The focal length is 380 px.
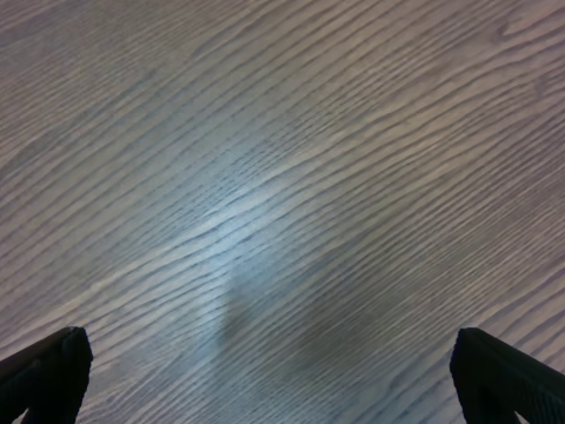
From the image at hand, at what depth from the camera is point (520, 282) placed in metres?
0.275

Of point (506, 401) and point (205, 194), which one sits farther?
point (205, 194)

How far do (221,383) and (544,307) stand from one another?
0.755 feet

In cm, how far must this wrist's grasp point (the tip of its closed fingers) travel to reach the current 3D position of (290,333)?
17.8

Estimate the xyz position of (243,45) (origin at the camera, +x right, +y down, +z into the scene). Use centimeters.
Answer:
(-3.1, -13.0, 29.6)

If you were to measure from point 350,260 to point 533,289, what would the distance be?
13.0 cm

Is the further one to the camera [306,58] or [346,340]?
[306,58]

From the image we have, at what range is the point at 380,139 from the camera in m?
0.288

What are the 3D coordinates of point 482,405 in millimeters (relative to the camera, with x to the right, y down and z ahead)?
(43, 42, 85)

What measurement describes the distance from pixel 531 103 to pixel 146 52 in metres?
0.298

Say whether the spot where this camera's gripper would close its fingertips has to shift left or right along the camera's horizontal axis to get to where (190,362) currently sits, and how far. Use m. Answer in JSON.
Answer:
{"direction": "left", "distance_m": 0.059}

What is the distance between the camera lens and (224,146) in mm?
284

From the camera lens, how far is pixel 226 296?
26.8 centimetres

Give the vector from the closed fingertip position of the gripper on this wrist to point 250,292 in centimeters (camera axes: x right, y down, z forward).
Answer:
(-1.8, 2.2, 17.4)

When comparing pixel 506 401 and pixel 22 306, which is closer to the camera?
pixel 506 401

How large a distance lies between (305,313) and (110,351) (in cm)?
13.9

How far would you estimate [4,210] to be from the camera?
0.272 m

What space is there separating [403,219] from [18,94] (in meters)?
0.308

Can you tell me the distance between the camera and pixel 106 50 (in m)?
0.293

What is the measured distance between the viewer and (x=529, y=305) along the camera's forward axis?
0.896ft

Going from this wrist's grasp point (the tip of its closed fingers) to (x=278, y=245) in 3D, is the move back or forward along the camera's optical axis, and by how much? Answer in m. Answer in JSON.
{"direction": "forward", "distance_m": 0.179}

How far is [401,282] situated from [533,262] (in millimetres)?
96

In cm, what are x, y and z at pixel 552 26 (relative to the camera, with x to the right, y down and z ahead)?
(21.0, -14.5, 30.4)

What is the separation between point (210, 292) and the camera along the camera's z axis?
26.8cm

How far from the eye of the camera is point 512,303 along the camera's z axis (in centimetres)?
27.3
